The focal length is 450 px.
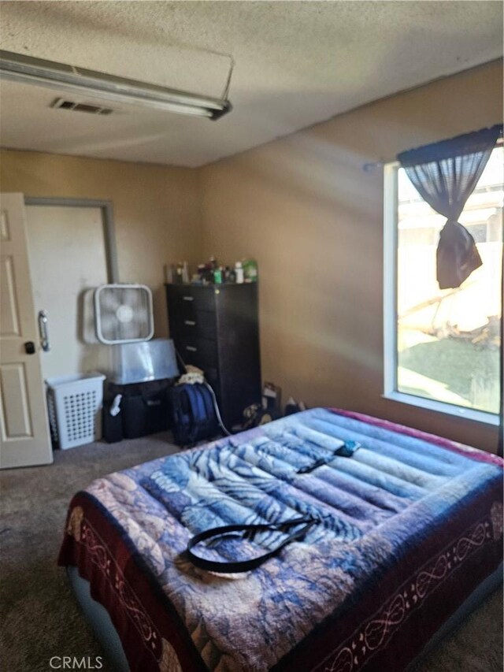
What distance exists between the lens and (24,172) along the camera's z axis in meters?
3.57

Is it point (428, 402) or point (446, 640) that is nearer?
point (446, 640)

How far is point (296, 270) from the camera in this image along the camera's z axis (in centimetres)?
354

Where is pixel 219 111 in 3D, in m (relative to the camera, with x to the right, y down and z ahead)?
(-0.18, -1.22, 2.41)

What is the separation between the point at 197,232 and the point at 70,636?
360 centimetres

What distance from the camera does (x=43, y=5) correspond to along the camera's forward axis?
162 centimetres

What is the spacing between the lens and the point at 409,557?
1591mm

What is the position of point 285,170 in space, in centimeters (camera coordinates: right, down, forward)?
(26, -130, 351)

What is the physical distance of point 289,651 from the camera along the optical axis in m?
1.24

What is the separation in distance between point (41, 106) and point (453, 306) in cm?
270

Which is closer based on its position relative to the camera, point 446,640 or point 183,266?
point 446,640

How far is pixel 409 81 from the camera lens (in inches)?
97.6

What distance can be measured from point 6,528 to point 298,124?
320 centimetres

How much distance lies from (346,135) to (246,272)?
1.41 meters

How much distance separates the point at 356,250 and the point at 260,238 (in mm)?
1054

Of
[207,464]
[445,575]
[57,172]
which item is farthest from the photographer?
[57,172]

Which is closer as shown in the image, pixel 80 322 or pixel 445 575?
pixel 445 575

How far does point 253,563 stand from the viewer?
5.01ft

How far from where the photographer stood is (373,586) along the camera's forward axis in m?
1.46

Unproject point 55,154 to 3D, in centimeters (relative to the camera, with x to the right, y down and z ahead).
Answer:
(-162, -150, 368)

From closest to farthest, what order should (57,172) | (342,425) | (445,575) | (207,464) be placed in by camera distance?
(445,575) < (207,464) < (342,425) < (57,172)

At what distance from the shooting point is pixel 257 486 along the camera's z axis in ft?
6.81

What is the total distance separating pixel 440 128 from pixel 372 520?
2095 mm
